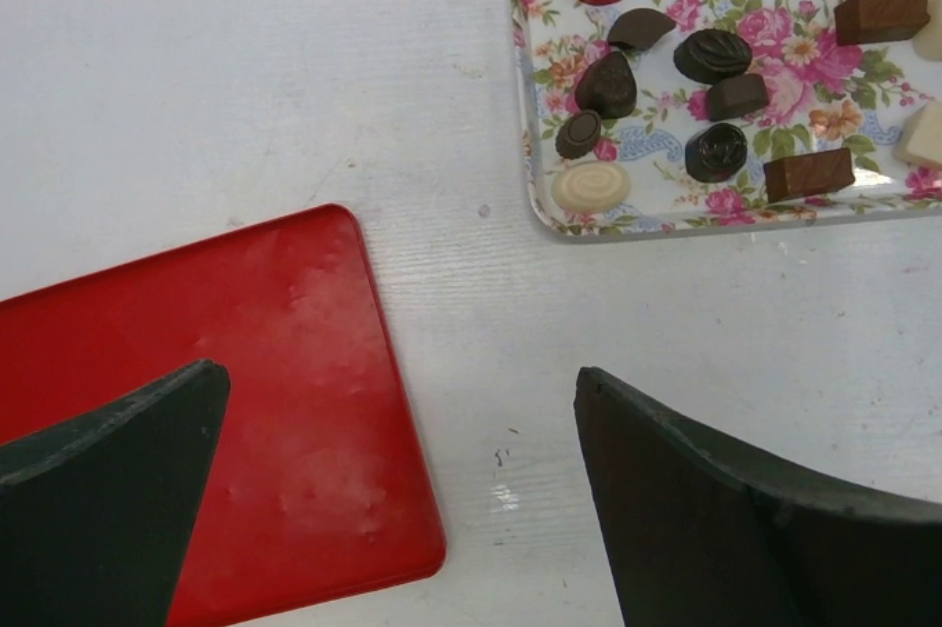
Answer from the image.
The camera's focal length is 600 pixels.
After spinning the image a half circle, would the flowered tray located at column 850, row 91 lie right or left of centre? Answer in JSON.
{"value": "left"}
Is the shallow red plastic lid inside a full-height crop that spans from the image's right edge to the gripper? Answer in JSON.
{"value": "no"}
